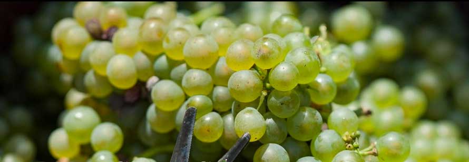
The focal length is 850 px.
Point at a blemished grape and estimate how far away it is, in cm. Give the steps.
Location: (80, 123)
Endpoints: (72, 140), (89, 107)
Span in pixels = sqrt((89 - 72)^2 + (140 - 107)^2) = 37 px
Real span ≈ 1.3 cm
Depth = focal length * real span / span in pixels = 850 * 1.3 / 37 = 29.9 cm
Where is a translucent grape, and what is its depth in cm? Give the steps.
Location: (304, 124)
Endpoints: (290, 134), (320, 113)
Span in pixels = sqrt((320 - 290)^2 + (134 - 113)^2) = 37 px
Real span ≈ 1.2 cm
Depth = focal length * real span / span in pixels = 850 * 1.2 / 37 = 27.6 cm
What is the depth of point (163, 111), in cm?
29.3
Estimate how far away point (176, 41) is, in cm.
29.0
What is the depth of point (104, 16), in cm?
31.9
